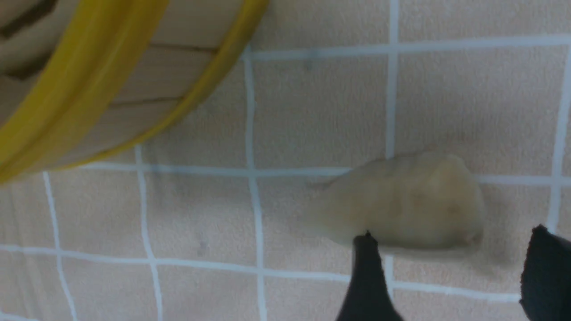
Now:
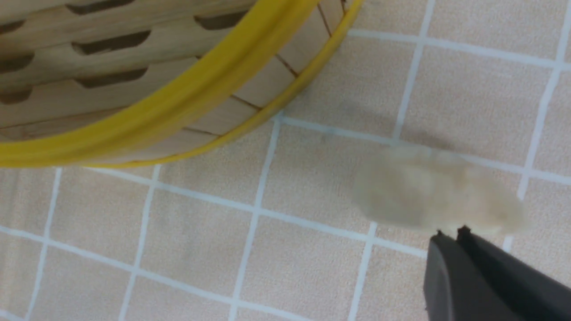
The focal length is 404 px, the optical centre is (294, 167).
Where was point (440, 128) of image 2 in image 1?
[448, 11]
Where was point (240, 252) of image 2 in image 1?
[250, 220]
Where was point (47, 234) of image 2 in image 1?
[57, 245]
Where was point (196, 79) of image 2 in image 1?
[84, 40]
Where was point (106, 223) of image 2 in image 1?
[108, 220]
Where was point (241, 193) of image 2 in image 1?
[232, 156]
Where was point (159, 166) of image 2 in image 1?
[138, 147]
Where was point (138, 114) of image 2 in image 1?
[39, 106]
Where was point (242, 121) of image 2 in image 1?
[199, 74]
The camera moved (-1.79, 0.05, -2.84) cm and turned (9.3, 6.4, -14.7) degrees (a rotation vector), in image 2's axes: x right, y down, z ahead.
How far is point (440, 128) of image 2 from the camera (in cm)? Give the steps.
In image 1: (448, 11)
Lens distortion: small
Corrected for the turn = (448, 11) rotated by (-9.3, -6.4, 14.7) degrees = (417, 121)
Parallax in x = 417 - 440 = -23 px
Pixels from centre = 417 - 294 = 123 px
Depth = (focal length × move right - pixels from centre × move ahead) / parallax = (404 × (-1.79) - 123 × (-2.84)) / (-23) = (-723.16 - (-349.32)) / (-23) = -373.84 / (-23) = 16.3 cm
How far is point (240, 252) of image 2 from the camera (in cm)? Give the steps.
In image 1: (250, 220)
Lens distortion: small
Corrected for the turn = (250, 220) rotated by (-9.3, -6.4, 14.7) degrees = (180, 270)
Parallax in x = 180 - 240 = -60 px
Pixels from centre = 180 - 294 = -114 px
Depth = (focal length × move right - pixels from centre × move ahead) / parallax = (404 × (-1.79) - (-114) × (-2.84)) / (-60) = (-723.16 - 323.76) / (-60) = -1046.92 / (-60) = 17.4 cm
